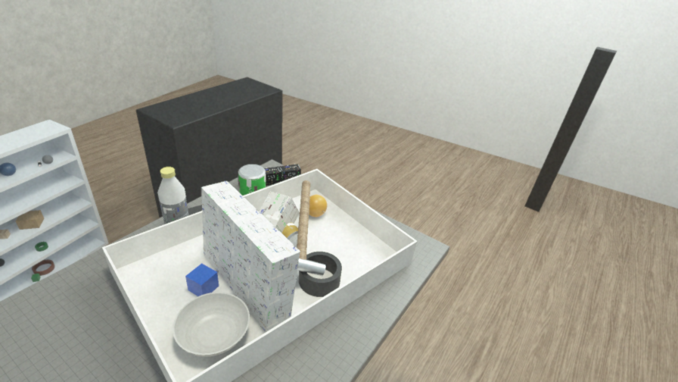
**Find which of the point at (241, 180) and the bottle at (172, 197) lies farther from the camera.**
point at (241, 180)

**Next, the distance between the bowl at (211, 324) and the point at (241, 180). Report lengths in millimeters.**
412

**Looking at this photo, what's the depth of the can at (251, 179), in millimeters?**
1070

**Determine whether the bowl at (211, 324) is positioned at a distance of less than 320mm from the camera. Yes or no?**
no

